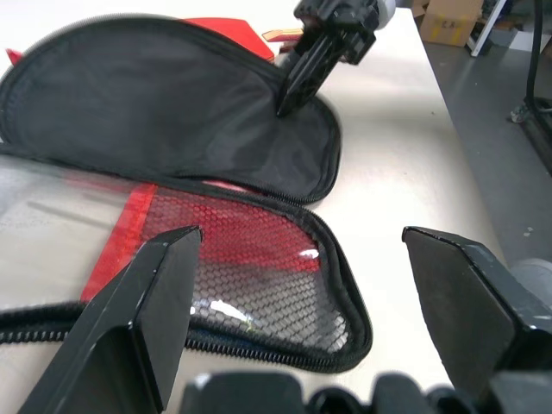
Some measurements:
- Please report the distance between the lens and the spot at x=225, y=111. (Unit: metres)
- Approximately 0.271 metres.
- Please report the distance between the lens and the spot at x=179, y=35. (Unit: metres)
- Approximately 0.272 metres.
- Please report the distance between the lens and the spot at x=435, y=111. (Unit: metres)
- Approximately 0.354 metres.
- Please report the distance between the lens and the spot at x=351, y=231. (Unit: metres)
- Approximately 0.226 metres.
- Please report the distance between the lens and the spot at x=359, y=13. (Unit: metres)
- Approximately 0.243 metres.
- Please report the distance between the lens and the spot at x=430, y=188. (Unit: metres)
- Approximately 0.264 metres.
